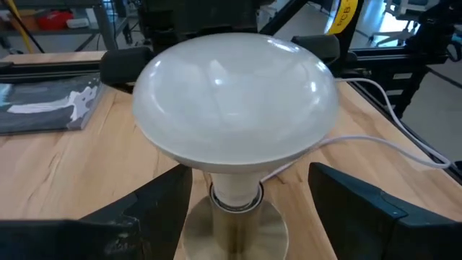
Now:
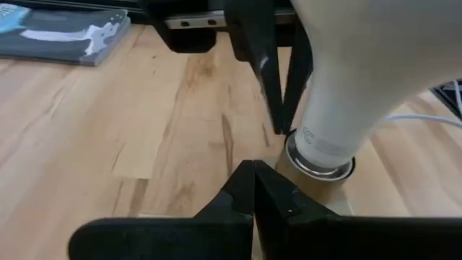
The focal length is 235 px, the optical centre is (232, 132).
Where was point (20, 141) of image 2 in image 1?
[27, 211]
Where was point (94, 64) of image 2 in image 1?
[80, 128]
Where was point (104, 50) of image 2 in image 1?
[87, 113]
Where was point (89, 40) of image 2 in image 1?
[73, 106]
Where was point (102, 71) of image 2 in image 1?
[88, 132]
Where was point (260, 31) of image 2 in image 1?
moved
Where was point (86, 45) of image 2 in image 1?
[71, 111]
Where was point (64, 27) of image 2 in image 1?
[47, 97]
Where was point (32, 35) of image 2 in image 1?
[19, 109]
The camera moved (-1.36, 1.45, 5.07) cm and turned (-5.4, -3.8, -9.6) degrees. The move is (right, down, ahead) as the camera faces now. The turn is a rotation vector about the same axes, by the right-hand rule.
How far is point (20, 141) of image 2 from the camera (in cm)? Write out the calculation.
Same point in image 1: (27, 211)
Lens distortion: small
With the camera's turn undone = (27, 211) rotated by (5.4, 3.8, 9.6) degrees = (49, 153)
Shift in x = 49 - 20 = 29 px
Pixels from centre = 49 - 232 = -183 px
Depth = (focal length * move right - pixels from centre * move ahead) / shift = (235 * (-1.36) - (-183) * 5.07) / 29 = (-319.6 - (-927.81)) / 29 = 608.21 / 29 = 21.0 cm
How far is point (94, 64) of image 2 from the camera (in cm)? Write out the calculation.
Same point in image 1: (80, 128)
Lens distortion: small
With the camera's turn undone = (80, 128) rotated by (5.4, 3.8, 9.6) degrees = (104, 83)
Shift in y = 83 - 64 = 19 px
Pixels from centre = 83 - 132 = -49 px
Depth = (focal length * move down - pixels from centre * move ahead) / shift = (235 * 1.45 - (-49) * 5.07) / 19 = (340.75 - (-248.43)) / 19 = 589.18 / 19 = 31.0 cm
